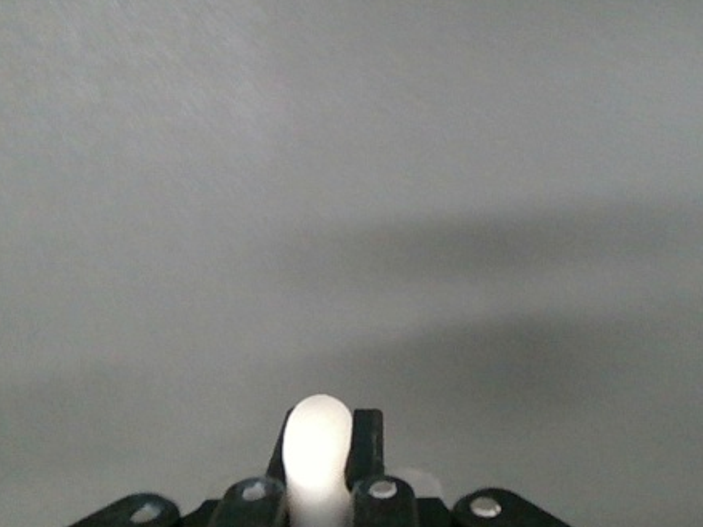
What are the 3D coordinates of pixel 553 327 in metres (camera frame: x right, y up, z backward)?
(0.108, -0.034, -0.328)

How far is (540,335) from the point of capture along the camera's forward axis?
0.328m

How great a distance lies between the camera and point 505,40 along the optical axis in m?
0.297

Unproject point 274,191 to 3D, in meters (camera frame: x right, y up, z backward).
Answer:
(-0.038, 0.036, -0.308)

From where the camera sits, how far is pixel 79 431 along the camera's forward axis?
12.97 inches

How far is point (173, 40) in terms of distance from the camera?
0.958 ft

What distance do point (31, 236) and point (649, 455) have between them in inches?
13.72

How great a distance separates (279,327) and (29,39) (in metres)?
0.181

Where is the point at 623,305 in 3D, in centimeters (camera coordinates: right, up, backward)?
(14.6, -2.2, -32.7)

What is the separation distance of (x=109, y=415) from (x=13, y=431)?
0.163 feet

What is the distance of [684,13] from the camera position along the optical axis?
29.7 cm

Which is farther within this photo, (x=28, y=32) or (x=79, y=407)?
(x=79, y=407)

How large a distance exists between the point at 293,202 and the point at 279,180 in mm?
13

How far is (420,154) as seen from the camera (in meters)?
0.307

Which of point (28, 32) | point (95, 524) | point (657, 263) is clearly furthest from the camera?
point (657, 263)

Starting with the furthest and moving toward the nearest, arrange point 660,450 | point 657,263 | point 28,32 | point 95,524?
point 660,450 > point 657,263 > point 28,32 > point 95,524

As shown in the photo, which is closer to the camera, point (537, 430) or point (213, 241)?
point (213, 241)

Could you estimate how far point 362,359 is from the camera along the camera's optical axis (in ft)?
1.074

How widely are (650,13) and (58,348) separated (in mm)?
342

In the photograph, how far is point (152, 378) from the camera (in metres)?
0.325

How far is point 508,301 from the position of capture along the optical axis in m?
0.324

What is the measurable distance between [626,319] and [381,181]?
0.152m

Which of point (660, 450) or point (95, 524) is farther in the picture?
point (660, 450)
